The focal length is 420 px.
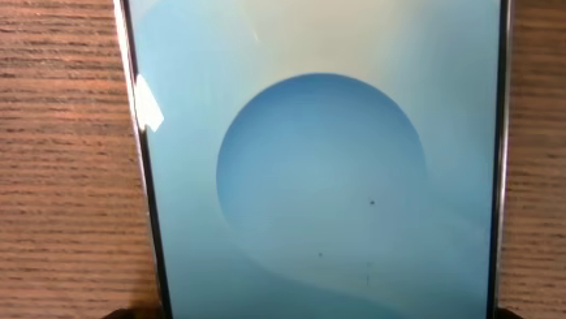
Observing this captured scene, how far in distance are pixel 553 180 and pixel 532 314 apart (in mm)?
33

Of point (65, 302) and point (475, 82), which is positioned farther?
point (65, 302)

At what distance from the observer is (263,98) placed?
0.269 feet

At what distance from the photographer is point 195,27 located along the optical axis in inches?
3.20

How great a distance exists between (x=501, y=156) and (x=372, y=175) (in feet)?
0.091

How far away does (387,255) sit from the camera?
8.5 centimetres

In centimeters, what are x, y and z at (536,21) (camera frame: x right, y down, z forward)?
(5.2, -2.8, 8.3)

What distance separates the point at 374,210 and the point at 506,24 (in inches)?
1.77

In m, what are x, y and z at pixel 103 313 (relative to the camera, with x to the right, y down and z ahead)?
(-0.042, 0.037, 0.101)

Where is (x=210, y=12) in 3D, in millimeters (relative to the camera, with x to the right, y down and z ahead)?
(-13, -27, 81)

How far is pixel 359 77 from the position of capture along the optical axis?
8.0 cm

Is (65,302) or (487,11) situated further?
(65,302)

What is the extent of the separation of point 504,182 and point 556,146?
0.047 ft

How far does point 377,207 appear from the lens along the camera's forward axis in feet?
0.274

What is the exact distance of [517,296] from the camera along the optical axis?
3.67 inches

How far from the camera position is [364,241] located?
8.5 cm

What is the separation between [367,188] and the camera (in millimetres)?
83

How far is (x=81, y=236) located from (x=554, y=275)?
110 millimetres

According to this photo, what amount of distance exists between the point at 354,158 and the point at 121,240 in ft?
0.184

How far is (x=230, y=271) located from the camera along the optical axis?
0.089 m
